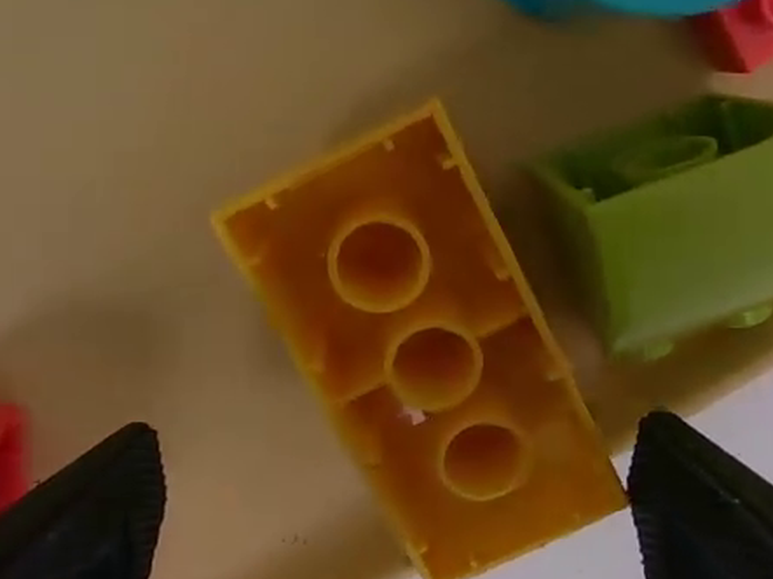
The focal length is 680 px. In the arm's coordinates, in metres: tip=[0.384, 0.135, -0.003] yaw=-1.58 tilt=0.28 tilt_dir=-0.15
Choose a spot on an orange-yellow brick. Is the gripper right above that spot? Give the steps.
Orange-yellow brick: at (377, 257)
Going straight down, the gripper lands at: (392, 448)
Error right in the picture ≈ -0.001 m
Error up in the picture ≈ 0.028 m
Picture right, in the arm's axes = (cos(yaw), sin(yaw)) = (cos(-1.58), sin(-1.58)) = (-0.009, -1.000)
Picture up, in the arm's axes = (-sin(yaw), cos(yaw)) = (1.000, -0.009)
Move = error right × picture right + error up × picture up = -0.001 × (-0.009, -1.000) + 0.028 × (1.000, -0.009) = (0.028, 0.001) m
New position = tip + move = (0.384, 0.135) + (0.028, 0.001) = (0.412, 0.136) m
Length of the move = √(0.028² + 0.001²) = 0.028 m
Lined up (within 0.02 m)? 0.028 ≥ 0.02, so no
